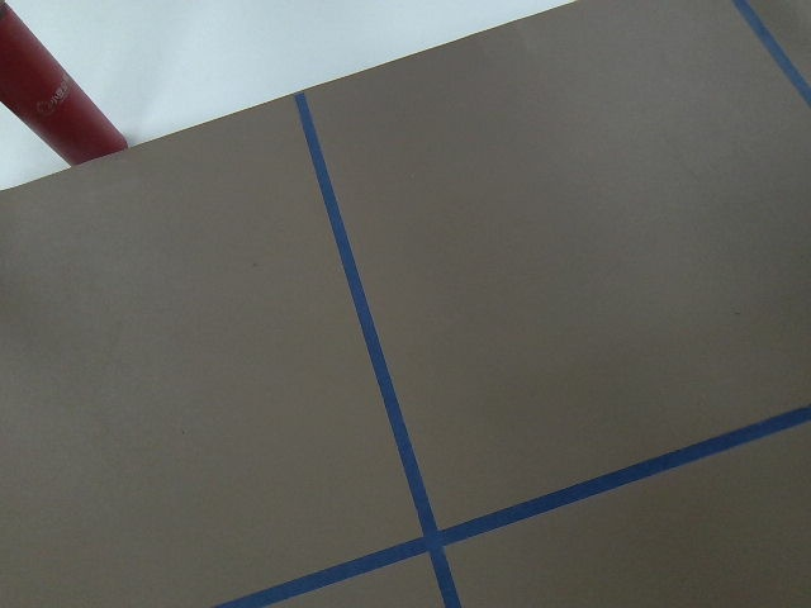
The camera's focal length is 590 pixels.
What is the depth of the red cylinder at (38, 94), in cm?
54.5
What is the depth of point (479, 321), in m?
0.447
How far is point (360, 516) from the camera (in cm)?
40.7
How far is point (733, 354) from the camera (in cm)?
41.7
